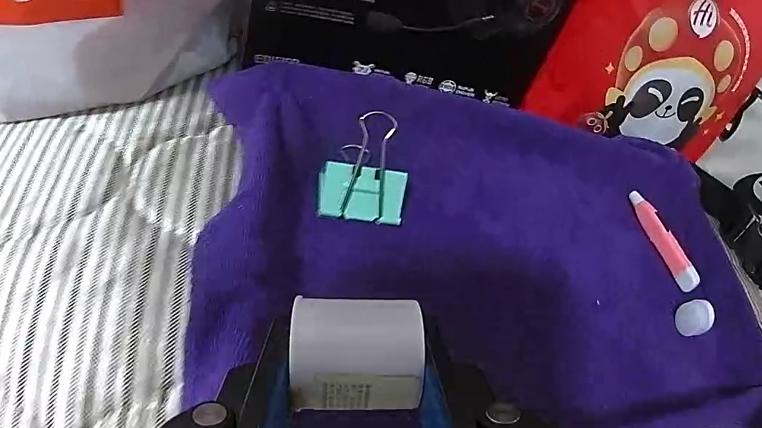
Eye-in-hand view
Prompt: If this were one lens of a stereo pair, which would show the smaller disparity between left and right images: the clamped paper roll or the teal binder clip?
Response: the teal binder clip

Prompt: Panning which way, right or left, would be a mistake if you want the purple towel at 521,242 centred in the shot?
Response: left

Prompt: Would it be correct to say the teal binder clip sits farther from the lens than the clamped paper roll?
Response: yes

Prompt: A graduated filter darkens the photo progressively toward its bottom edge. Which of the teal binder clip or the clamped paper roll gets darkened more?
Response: the clamped paper roll

